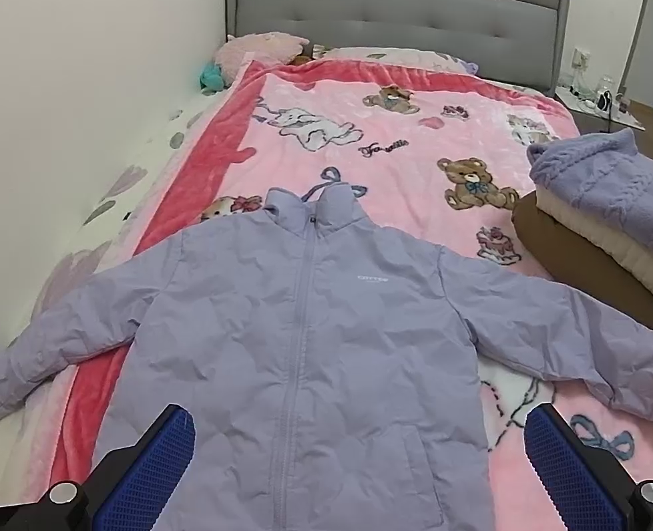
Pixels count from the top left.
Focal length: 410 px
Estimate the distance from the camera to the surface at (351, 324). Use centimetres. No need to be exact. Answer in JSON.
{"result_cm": 61}
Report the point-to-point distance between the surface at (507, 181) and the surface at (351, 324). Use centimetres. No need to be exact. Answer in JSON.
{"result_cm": 61}
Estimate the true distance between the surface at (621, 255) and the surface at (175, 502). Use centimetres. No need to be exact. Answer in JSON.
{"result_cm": 77}
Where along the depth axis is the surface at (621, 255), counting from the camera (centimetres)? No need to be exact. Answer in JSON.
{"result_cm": 57}
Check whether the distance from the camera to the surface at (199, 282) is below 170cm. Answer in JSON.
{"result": true}
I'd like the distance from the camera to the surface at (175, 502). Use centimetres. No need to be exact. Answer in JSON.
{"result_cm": 42}
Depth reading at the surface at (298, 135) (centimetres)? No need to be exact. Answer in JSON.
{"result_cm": 111}
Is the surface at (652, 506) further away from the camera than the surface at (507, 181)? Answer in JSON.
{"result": false}
